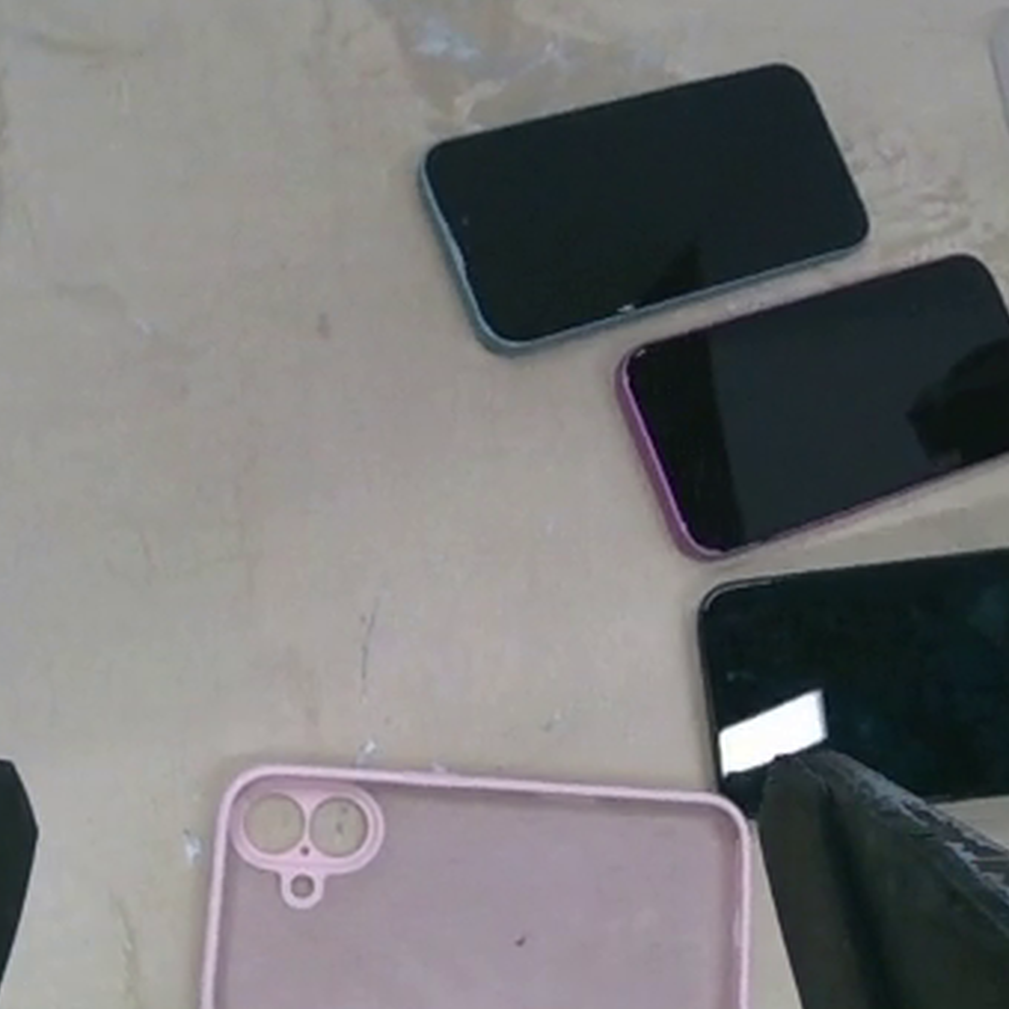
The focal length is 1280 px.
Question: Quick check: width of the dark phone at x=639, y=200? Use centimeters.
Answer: ~6.9 centimeters

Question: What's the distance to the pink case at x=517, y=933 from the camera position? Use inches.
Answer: ~14.0 inches

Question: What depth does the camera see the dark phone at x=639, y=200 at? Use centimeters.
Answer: ~40.6 centimeters

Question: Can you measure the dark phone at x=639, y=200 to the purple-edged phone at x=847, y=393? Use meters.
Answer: ~0.091 meters

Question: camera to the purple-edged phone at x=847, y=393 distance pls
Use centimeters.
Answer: ~40.8 centimeters

